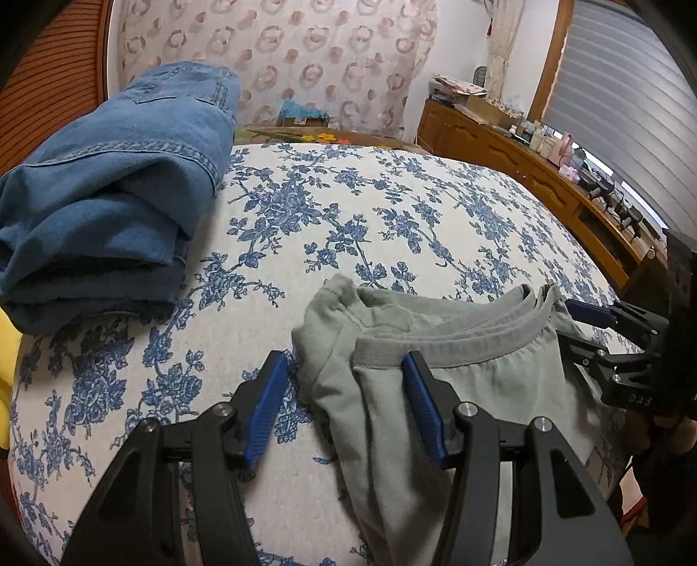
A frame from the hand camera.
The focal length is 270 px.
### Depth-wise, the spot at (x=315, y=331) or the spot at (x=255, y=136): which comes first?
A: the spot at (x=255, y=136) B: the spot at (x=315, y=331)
B

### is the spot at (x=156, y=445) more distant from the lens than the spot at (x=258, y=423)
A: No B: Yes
A

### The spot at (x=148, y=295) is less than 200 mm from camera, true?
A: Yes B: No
A

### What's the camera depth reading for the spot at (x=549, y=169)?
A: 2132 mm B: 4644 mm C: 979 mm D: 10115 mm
C

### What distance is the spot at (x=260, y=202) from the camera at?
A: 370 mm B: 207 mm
B

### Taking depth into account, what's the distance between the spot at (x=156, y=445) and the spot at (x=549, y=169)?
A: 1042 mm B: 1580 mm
B

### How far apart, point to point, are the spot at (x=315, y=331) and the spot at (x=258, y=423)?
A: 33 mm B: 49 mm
B

